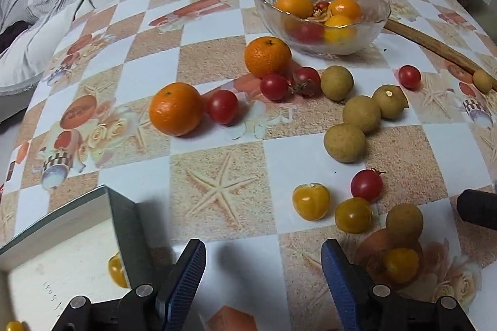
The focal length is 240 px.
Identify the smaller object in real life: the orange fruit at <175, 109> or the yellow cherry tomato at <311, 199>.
the yellow cherry tomato
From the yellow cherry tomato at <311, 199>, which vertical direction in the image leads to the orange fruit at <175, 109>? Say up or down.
up
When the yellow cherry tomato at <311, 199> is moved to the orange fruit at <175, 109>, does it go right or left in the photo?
left
